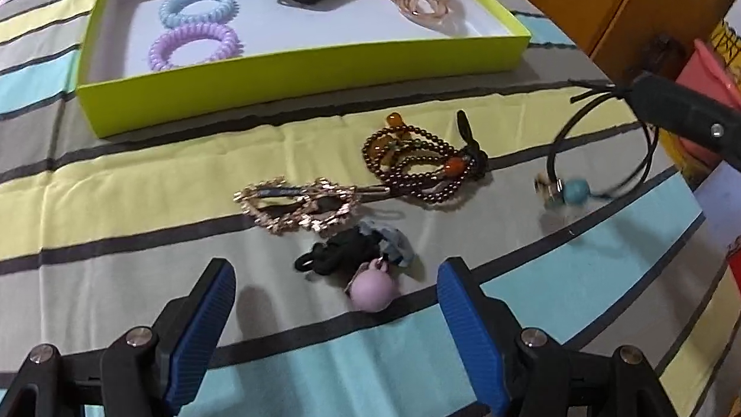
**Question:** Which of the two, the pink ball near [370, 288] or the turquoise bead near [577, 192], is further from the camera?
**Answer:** I think the turquoise bead.

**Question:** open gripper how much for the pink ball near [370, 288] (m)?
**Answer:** I'd put it at 0.017 m.

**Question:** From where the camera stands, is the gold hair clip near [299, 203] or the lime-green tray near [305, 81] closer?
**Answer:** Going with the gold hair clip.

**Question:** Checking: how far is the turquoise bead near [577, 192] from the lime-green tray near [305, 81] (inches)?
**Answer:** I'd say 5.6 in.

